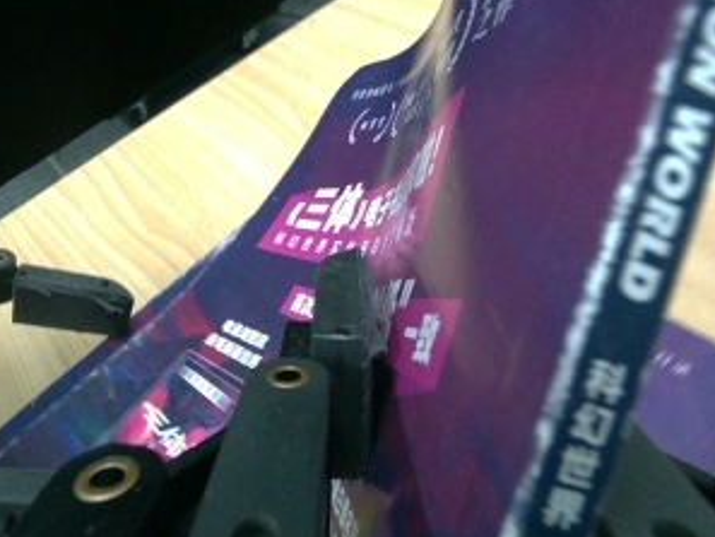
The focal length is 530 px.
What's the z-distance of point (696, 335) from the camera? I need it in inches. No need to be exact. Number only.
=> 6
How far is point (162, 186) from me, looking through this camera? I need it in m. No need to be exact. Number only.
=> 0.30
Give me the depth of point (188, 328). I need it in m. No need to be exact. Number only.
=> 0.20
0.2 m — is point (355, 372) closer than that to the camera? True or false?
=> true
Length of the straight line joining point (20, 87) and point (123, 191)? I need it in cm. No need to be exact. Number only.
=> 103
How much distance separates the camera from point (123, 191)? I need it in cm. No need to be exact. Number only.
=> 31
